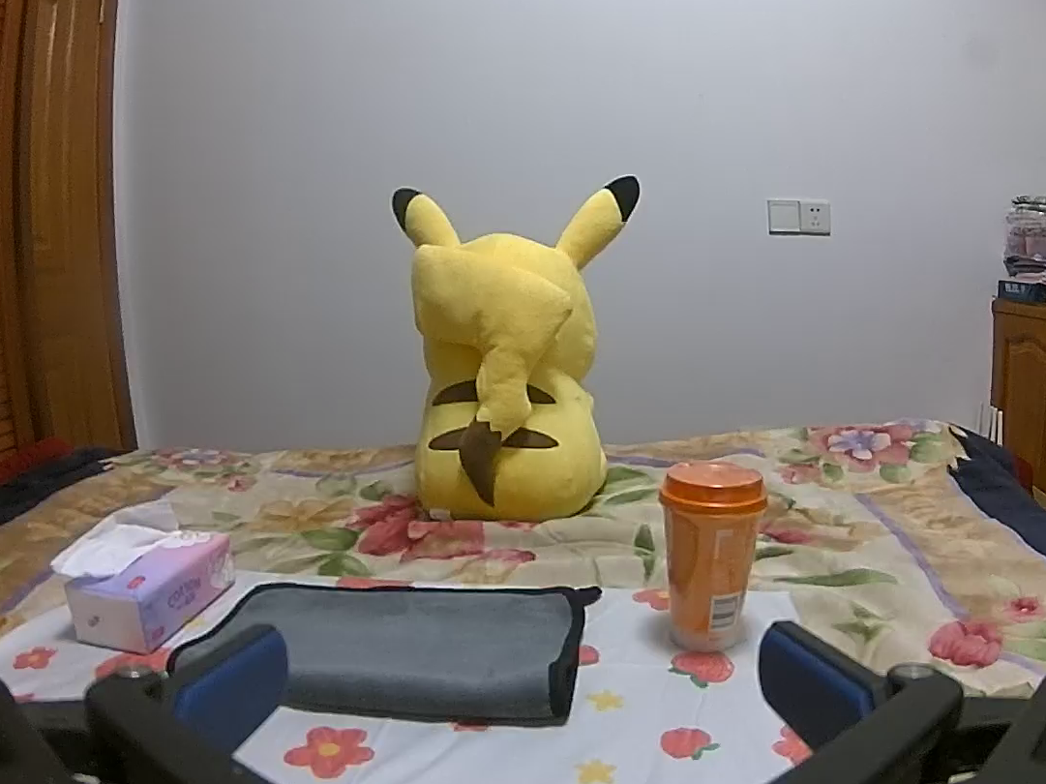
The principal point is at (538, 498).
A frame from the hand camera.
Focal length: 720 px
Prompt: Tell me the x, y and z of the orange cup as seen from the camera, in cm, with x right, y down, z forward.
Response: (13.0, 3.0, 49.0)

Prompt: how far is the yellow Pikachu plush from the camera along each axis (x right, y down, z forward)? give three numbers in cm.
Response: (-2.7, -16.8, 80.1)

